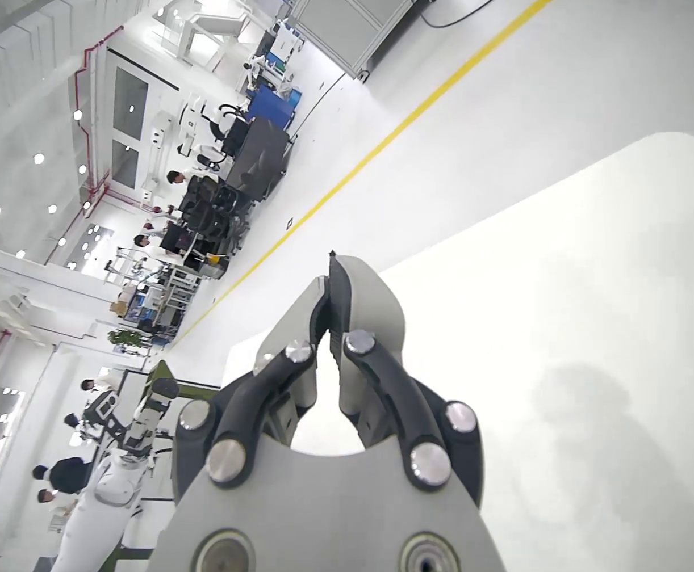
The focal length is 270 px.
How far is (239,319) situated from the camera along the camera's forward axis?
8.501ft

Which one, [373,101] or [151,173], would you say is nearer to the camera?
[373,101]

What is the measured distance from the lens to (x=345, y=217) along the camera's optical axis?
6.162 feet

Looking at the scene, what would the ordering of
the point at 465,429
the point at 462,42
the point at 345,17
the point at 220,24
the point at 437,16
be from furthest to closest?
the point at 220,24
the point at 345,17
the point at 437,16
the point at 462,42
the point at 465,429

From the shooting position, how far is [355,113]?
8.080 ft

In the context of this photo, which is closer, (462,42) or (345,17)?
(462,42)

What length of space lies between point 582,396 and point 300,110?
443.5 centimetres

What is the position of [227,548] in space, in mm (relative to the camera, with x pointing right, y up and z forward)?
(-20, -44, 43)

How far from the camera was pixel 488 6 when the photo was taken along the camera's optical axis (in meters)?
1.43

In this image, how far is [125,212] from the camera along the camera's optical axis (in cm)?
543.4

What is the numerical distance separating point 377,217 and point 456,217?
557mm

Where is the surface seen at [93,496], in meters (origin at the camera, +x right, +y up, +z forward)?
(-0.503, -0.421, 0.478)

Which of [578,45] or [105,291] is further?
[105,291]

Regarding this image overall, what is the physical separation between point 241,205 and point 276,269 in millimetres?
1575

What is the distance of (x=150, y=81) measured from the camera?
15.391 ft

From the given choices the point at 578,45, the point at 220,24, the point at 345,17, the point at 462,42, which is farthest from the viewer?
the point at 220,24

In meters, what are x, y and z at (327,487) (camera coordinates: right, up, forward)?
(-0.004, -0.040, 0.053)

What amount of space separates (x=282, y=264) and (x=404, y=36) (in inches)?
93.10

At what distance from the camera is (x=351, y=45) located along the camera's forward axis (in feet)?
7.65

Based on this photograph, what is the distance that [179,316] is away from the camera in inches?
171.68

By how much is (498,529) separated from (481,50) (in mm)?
1979

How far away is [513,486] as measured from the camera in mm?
203

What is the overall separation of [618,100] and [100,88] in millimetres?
7509
